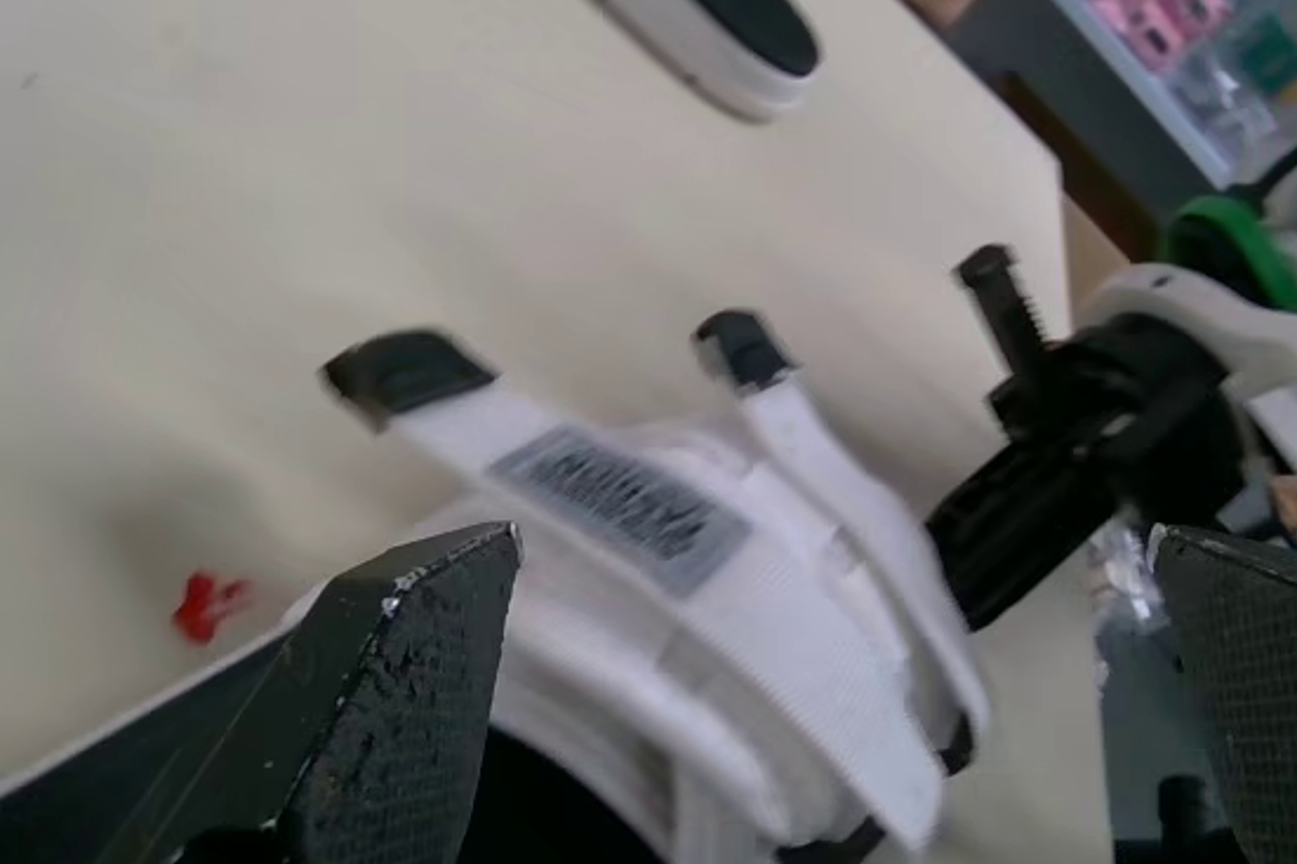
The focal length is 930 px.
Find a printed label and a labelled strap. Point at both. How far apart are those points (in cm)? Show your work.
Printed label: at (620, 497), depth ≈ 15.3 cm
Labelled strap: at (709, 568), depth ≈ 14.5 cm
Gap across the image ≈ 1.9 cm
Depth gap = 15.3 - 14.5 = 0.8 cm
Straight-line distance = √(gap across the image² + depth gap²) = √(1.9² + 0.8²) = 2.1 cm
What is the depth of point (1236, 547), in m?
0.09
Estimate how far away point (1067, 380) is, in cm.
24.6
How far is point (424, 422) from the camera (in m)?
0.16
